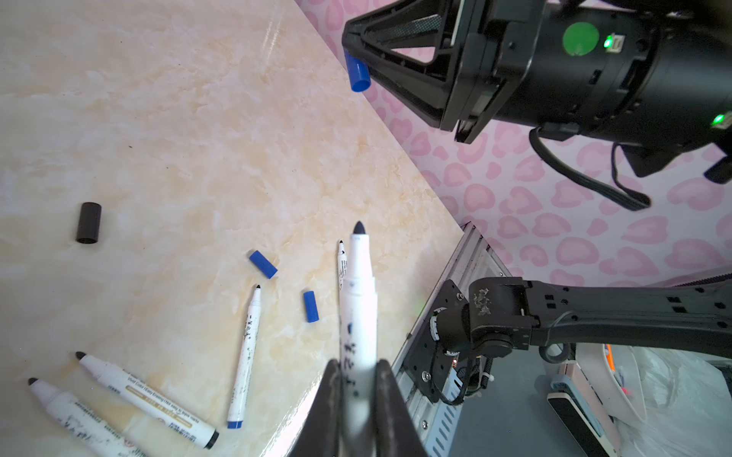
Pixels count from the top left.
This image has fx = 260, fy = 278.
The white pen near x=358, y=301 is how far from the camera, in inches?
Approximately 3.2 in
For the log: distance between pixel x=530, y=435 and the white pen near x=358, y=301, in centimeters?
Approximately 57.2 cm
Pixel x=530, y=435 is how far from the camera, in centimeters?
Approximately 44.7 cm
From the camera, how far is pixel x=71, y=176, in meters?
Approximately 0.246 m
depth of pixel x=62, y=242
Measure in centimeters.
Approximately 22.4 cm
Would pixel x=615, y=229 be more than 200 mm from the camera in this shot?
Yep
